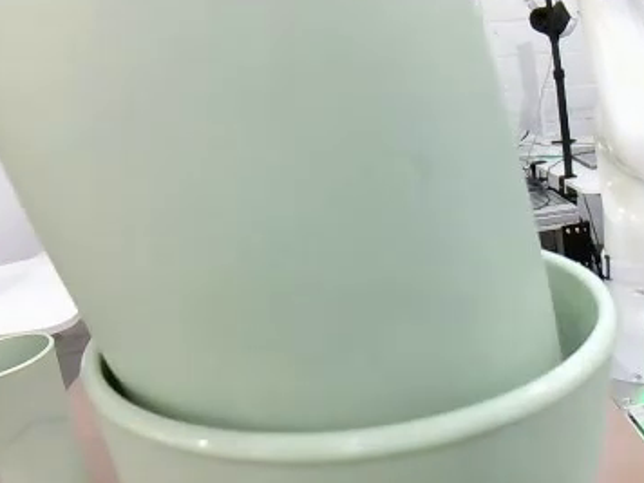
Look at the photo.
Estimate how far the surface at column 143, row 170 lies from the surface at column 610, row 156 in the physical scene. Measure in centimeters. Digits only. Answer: 84.8
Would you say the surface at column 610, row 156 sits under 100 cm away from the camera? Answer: yes
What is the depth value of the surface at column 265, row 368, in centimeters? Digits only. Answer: 6.8
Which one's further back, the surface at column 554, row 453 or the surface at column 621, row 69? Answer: surface at column 621, row 69
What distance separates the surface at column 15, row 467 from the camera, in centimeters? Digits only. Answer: 43.5
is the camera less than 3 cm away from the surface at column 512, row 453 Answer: no
